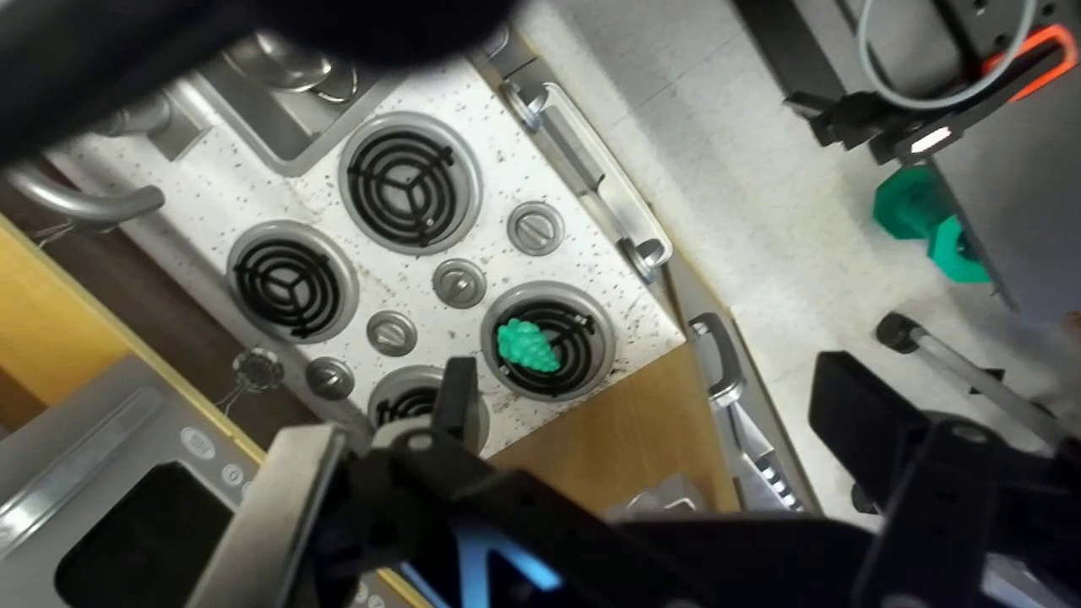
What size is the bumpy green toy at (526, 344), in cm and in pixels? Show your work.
Physical span ≈ 5.8 cm
Opposite edges: (496, 334), (555, 354)
Span in the image = √((555 - 496)² + (354 - 334)²) = 62 px
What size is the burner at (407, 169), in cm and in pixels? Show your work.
Physical span ≈ 12.9 cm
Opposite edges: (399, 112), (420, 253)
Span in the image = √((420 - 399)² + (253 - 112)²) = 143 px
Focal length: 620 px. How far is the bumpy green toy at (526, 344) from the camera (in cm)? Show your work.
Distance from the camera = focal length × physical span / span in the image = 620 × 5.8 / 62 = 58.0 cm
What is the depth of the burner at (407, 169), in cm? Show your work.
Distance from the camera = focal length × physical span / span in the image = 620 × 12.9 / 143 = 55.9 cm
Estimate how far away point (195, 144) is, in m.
0.578
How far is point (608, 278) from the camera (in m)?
0.588
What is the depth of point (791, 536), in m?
0.092
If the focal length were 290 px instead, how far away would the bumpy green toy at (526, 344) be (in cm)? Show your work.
Distance from the camera = focal length × physical span / span in the image = 290 × 5.8 / 62 = 27.1 cm
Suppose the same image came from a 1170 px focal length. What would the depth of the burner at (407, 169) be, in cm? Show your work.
Distance from the camera = focal length × physical span / span in the image = 1170 × 12.9 / 143 = 105.5 cm
